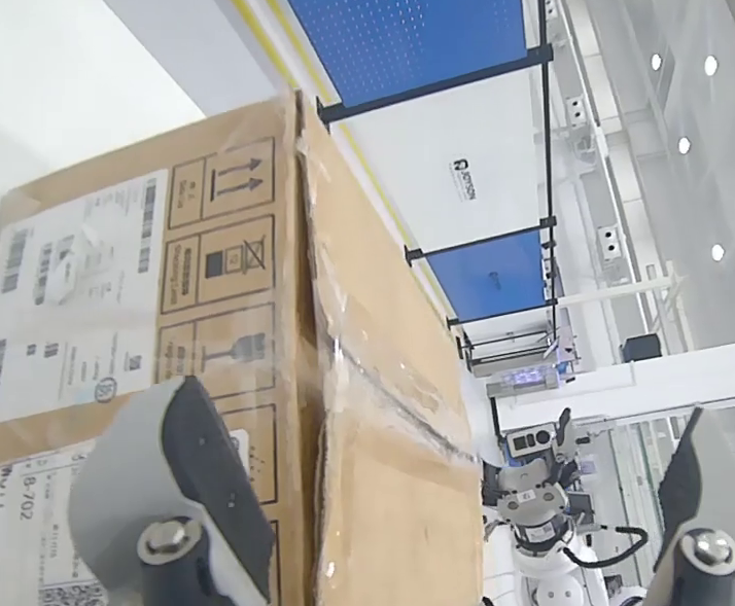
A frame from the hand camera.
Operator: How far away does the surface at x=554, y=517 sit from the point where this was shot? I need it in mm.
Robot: 476 millimetres
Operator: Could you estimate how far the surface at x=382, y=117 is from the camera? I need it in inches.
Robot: 107.7 inches
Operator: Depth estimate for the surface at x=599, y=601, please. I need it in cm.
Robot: 49.1 centimetres
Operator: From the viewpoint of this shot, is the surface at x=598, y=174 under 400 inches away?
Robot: yes
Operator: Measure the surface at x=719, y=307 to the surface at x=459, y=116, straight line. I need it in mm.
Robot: 6937 millimetres
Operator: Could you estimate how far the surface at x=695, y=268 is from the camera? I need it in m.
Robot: 7.555 metres
